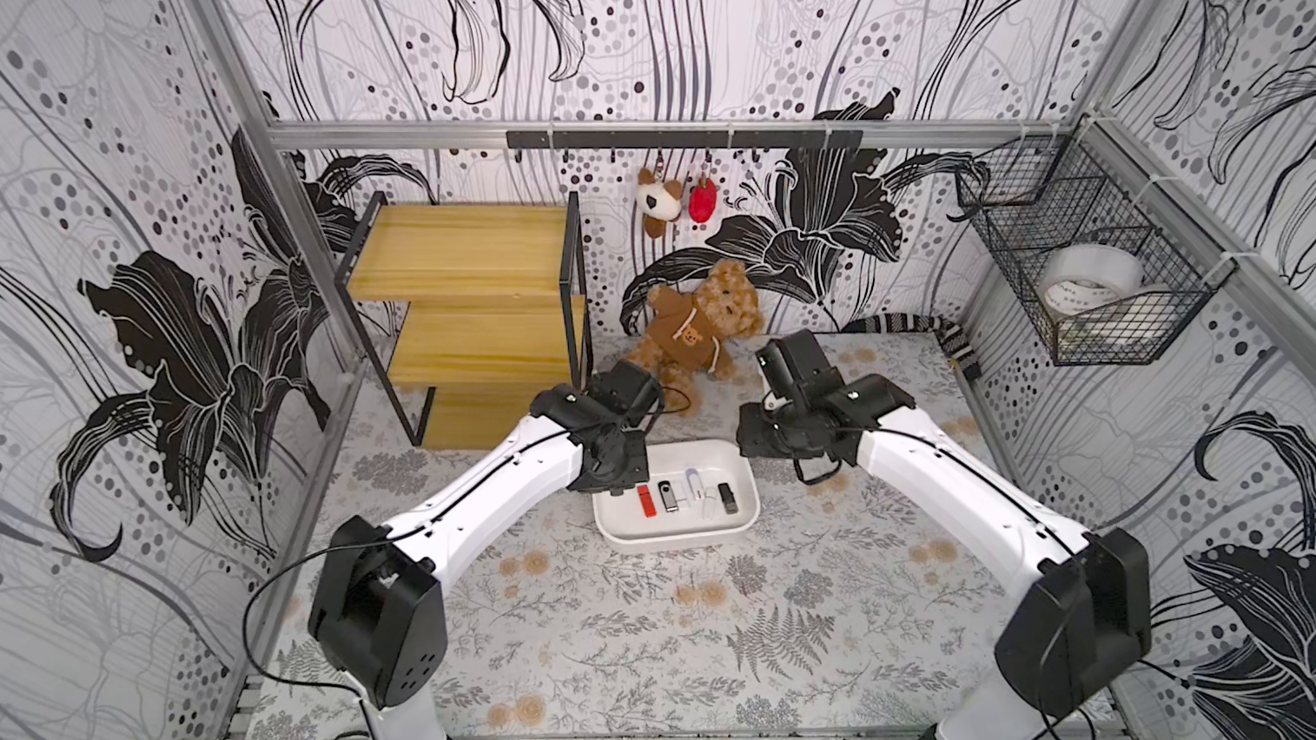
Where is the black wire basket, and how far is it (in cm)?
(1108, 264), 73.9 cm
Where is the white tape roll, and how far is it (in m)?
(1084, 275), 0.735 m
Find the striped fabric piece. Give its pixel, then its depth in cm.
(952, 333), 123.1 cm
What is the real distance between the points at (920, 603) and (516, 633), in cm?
57.2
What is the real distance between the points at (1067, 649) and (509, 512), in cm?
42.3
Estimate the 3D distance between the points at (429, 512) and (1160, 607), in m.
0.912
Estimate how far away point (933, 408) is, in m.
1.132
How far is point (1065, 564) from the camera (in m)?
0.457
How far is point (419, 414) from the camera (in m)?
1.121
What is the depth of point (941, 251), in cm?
113.4
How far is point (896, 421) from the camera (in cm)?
57.4
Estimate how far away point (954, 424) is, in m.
1.108
